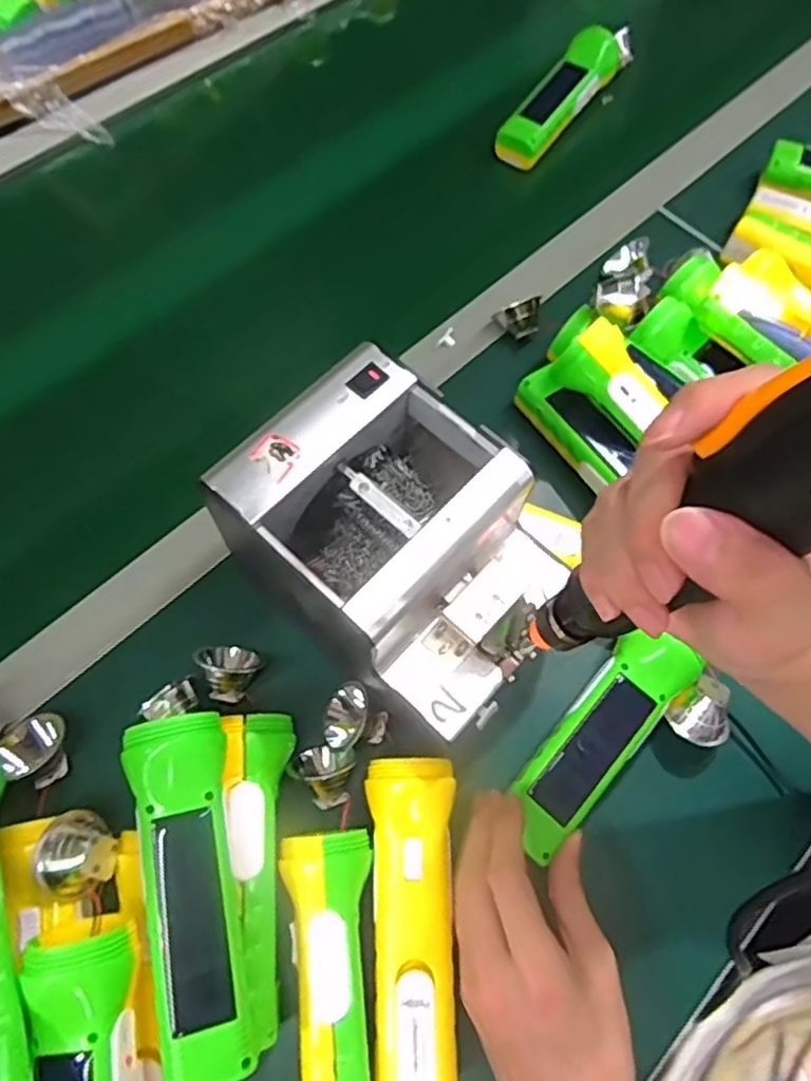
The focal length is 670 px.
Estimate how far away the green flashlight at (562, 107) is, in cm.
65.3
